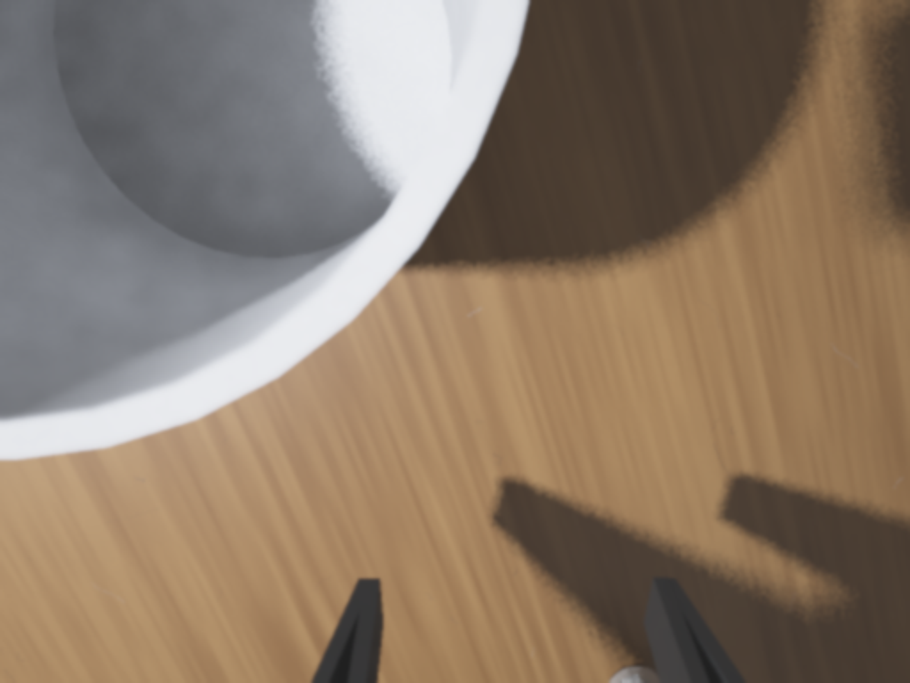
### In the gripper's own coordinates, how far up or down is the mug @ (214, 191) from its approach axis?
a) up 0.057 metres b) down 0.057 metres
a)

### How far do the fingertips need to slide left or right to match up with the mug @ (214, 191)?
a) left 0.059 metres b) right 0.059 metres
a)

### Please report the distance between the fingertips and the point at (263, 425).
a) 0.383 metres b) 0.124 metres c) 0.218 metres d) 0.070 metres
d)

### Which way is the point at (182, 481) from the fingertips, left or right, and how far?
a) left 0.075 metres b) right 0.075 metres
a)

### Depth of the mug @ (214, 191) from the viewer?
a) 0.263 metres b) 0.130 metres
b)

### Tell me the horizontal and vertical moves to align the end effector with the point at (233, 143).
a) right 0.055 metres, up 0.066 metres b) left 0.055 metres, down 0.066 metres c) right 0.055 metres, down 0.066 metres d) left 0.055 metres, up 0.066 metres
d)

